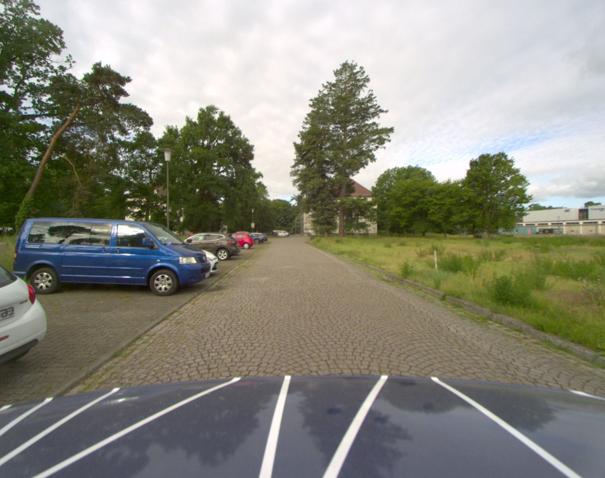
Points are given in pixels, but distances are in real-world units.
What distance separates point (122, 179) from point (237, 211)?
20.4m

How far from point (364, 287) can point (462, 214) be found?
36.6 metres

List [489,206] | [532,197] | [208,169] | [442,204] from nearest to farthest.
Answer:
[532,197], [489,206], [442,204], [208,169]

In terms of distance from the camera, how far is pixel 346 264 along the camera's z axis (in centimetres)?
1471

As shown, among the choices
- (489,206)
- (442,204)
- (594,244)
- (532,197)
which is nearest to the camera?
(594,244)

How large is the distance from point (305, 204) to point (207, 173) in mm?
19849

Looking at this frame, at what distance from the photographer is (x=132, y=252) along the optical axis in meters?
7.87

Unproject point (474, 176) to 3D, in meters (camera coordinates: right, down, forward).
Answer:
(21.91, -7.96, 37.58)

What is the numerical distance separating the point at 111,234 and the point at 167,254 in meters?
1.48

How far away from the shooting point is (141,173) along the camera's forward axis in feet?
151

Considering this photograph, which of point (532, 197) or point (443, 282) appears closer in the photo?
point (443, 282)

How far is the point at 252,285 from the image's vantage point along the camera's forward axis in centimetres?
914

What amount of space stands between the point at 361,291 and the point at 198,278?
4.49 metres

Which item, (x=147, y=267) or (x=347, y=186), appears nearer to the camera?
(x=147, y=267)

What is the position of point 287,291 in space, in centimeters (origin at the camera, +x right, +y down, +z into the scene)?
(-44, 147, 800)

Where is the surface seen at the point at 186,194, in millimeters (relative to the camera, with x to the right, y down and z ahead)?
(-18652, -7099, 44582)

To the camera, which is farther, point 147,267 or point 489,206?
point 489,206

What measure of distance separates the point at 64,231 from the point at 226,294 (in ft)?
14.3

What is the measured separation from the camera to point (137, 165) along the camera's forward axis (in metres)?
41.5

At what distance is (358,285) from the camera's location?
9.00m

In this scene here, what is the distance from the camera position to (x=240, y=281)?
33.4 ft

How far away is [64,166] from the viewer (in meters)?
31.2

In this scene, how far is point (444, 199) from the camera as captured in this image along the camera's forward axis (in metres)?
49.3
